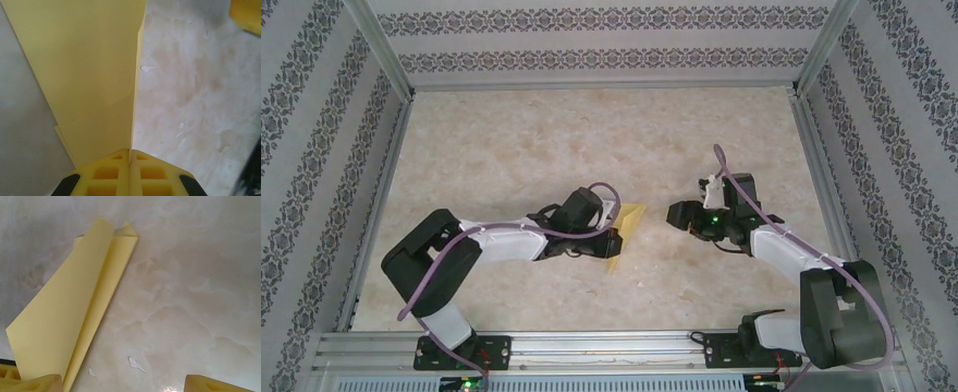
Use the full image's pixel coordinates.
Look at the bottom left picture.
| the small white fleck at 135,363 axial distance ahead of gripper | 6.7 cm |
